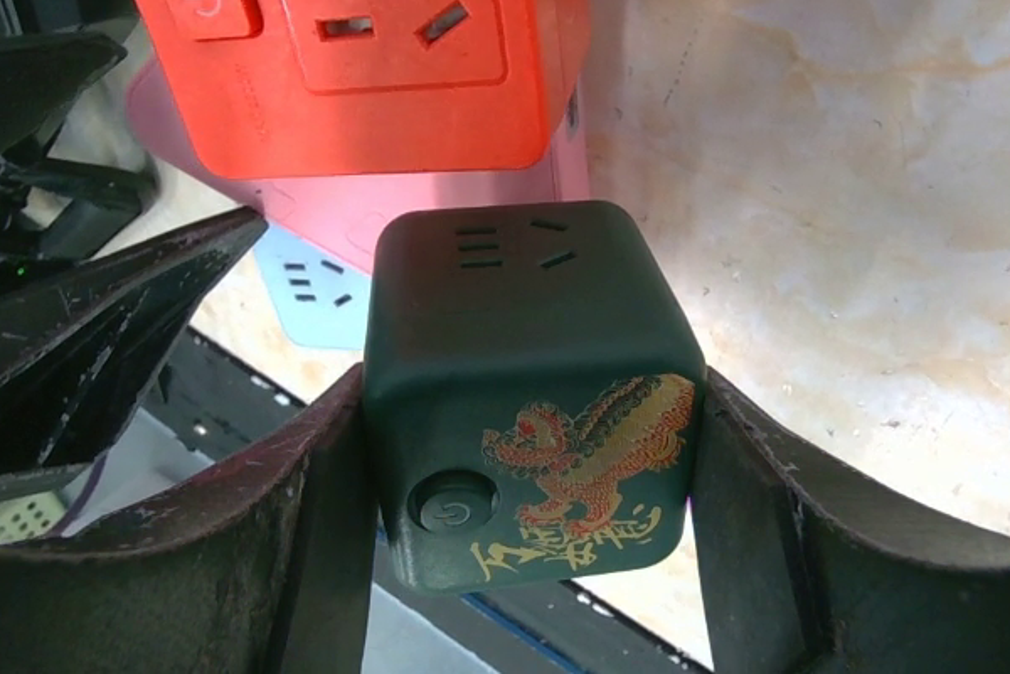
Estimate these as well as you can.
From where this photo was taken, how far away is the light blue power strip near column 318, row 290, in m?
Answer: ~0.250 metres
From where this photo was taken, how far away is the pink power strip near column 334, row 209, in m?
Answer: ~0.192 metres
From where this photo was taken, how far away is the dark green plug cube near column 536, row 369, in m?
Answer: ~0.113 metres
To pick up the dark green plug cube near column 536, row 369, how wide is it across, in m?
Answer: ~0.053 metres
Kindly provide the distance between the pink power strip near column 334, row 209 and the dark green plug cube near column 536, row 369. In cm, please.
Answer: ~10.3 centimetres
